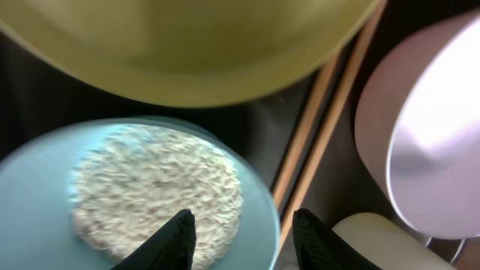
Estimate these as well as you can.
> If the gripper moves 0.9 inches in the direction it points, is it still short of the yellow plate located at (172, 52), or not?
Yes
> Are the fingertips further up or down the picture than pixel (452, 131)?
Down
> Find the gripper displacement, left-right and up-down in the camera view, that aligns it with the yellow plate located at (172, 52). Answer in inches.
Left by 1 inch / up by 2 inches
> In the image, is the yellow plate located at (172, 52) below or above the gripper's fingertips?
Above
